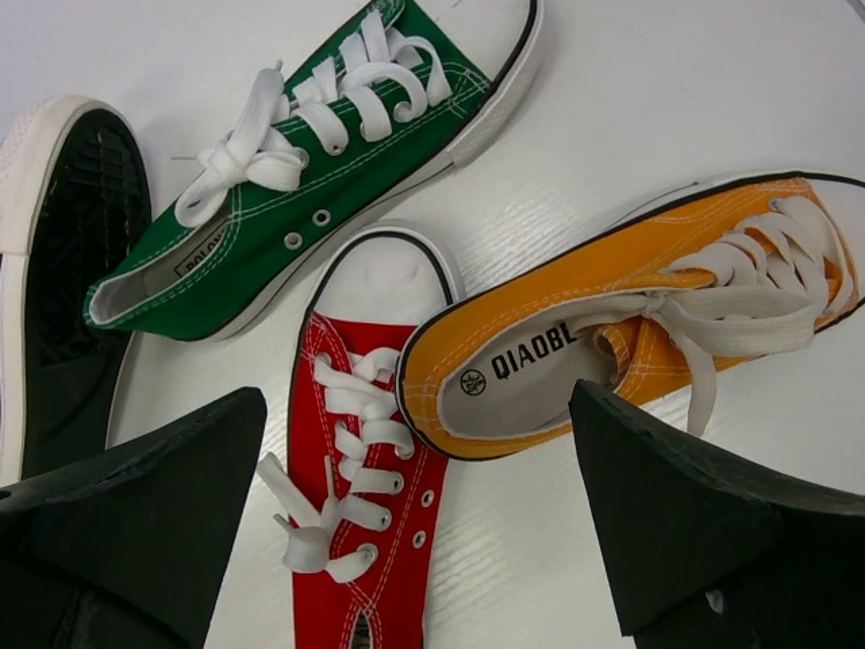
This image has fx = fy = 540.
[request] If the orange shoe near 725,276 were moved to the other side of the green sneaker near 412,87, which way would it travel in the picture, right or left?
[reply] Left
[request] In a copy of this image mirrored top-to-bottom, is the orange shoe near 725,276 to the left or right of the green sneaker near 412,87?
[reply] Right
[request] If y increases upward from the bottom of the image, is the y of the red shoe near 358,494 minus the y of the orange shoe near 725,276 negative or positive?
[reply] Negative
